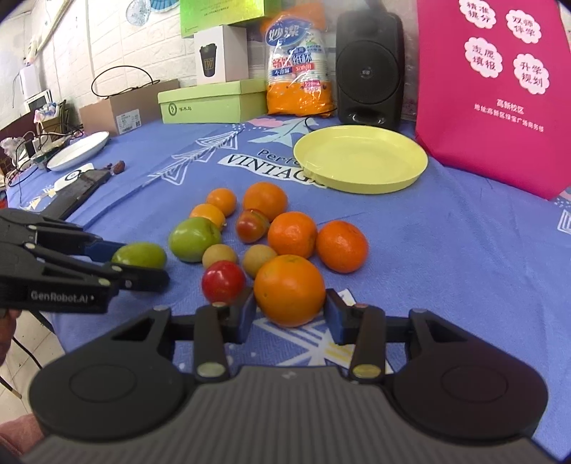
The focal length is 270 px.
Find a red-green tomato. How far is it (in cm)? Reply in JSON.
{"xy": [251, 224], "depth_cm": 22.7}
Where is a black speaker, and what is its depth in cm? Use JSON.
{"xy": [369, 67], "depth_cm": 38.6}
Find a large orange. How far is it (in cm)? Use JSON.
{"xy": [289, 290], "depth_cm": 12.5}
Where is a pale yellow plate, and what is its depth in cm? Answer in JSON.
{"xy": [360, 159], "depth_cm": 35.7}
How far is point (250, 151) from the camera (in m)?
0.41
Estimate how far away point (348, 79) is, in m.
0.42
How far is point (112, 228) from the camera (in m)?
0.27
